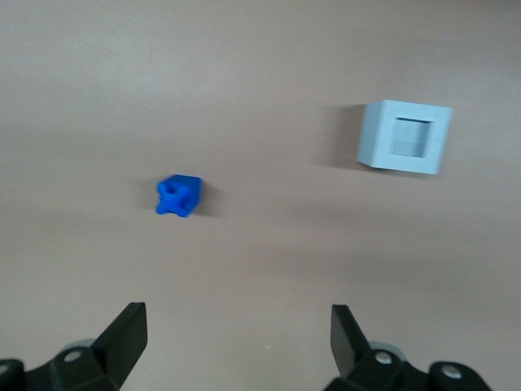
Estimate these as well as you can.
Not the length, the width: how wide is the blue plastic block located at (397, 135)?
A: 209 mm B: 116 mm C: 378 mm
B
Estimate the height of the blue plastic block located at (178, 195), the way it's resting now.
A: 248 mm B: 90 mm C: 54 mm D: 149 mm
B
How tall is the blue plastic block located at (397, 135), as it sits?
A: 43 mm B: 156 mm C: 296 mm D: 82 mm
D
